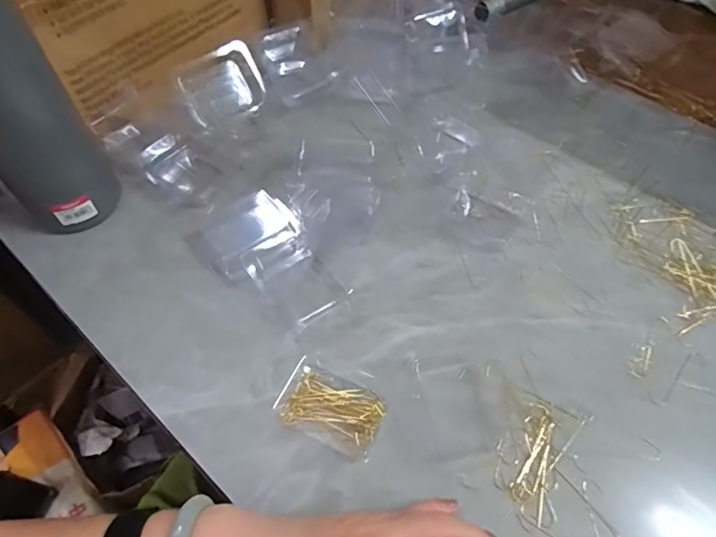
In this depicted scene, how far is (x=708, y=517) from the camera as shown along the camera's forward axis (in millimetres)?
332

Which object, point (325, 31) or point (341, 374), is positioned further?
point (325, 31)

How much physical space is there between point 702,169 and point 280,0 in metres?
0.51

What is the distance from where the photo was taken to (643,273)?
0.44m

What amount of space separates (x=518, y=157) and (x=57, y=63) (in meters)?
0.46

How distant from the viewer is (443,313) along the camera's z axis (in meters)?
0.42

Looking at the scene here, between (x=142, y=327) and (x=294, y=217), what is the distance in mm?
160

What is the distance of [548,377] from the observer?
1.258 feet

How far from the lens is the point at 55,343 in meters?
0.71

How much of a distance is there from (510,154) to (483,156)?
0.03 meters

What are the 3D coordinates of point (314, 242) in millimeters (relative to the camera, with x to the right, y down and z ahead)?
(-40, -24, 448)

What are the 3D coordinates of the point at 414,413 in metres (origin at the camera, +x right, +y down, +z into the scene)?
(0.042, 0.109, 0.369)

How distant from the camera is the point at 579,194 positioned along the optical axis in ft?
1.61

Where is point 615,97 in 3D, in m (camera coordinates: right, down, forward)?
(0.297, -0.197, 0.569)

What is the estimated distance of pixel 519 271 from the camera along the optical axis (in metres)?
0.44

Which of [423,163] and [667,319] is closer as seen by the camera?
[667,319]

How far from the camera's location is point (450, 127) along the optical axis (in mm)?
551

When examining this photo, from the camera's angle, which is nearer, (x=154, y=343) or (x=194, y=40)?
(x=154, y=343)

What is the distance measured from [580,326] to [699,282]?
0.12 metres

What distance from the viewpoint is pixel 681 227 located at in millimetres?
467

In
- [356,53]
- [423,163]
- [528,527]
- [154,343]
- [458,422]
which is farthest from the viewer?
[356,53]

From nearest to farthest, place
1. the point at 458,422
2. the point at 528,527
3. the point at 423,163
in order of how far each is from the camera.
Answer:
1. the point at 528,527
2. the point at 458,422
3. the point at 423,163

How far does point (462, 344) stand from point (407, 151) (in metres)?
0.23
